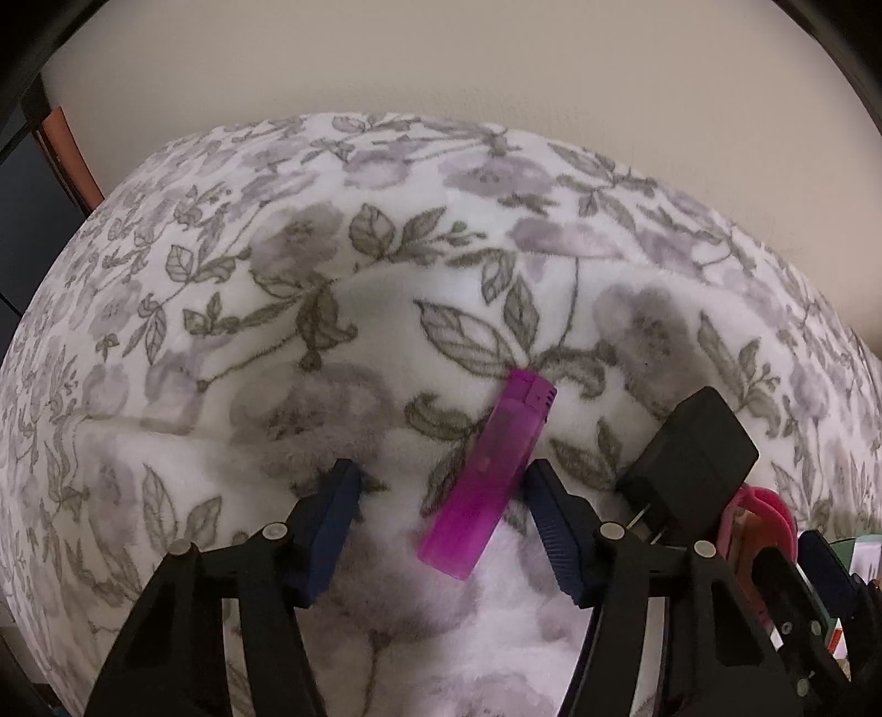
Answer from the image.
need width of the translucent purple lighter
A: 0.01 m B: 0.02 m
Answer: B
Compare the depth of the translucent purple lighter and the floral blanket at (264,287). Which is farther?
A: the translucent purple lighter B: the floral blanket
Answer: B
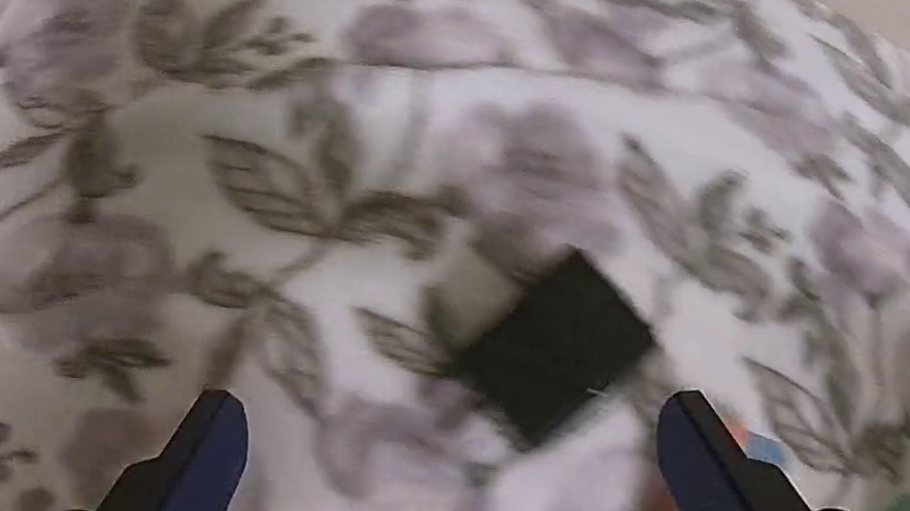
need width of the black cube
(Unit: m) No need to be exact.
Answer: 0.04 m.
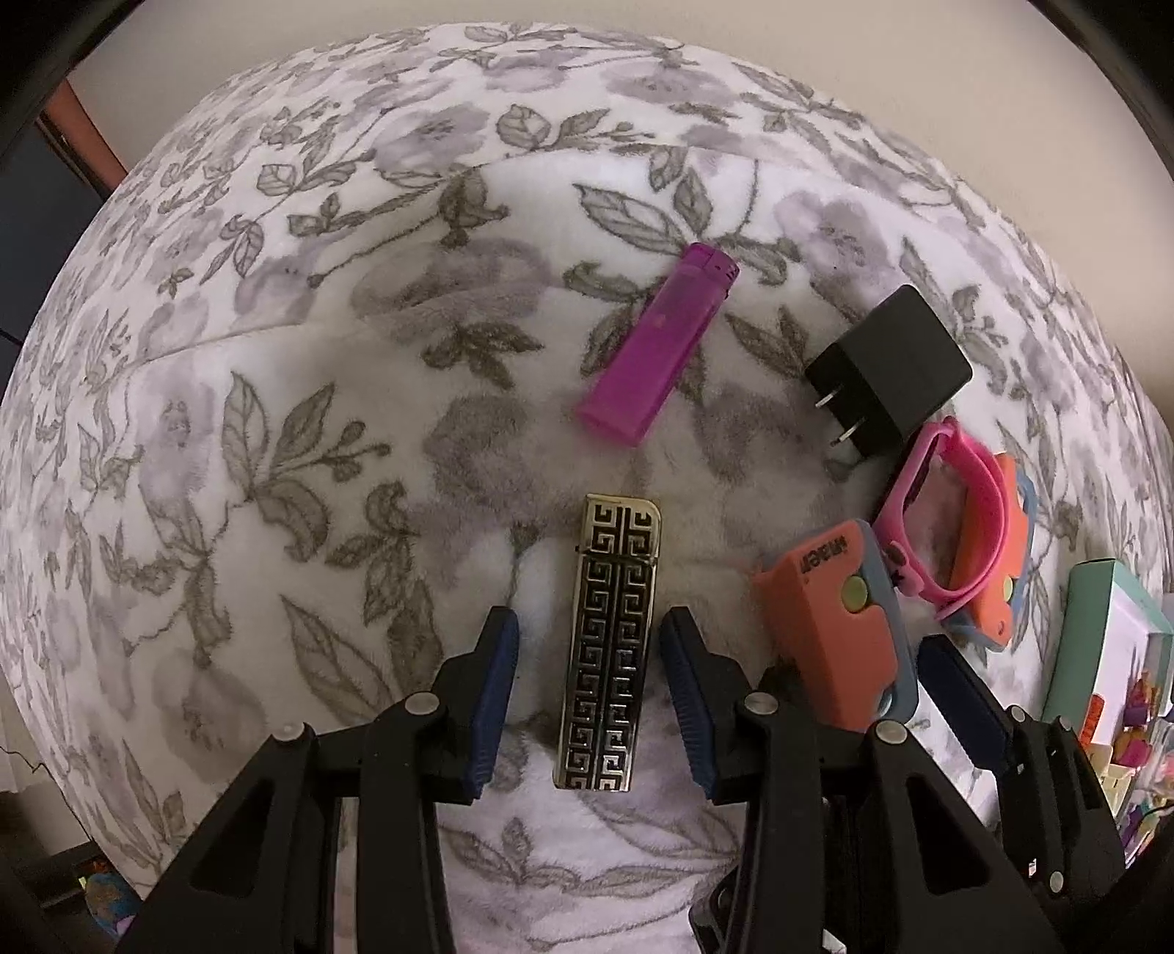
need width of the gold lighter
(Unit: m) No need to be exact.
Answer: 0.02 m.
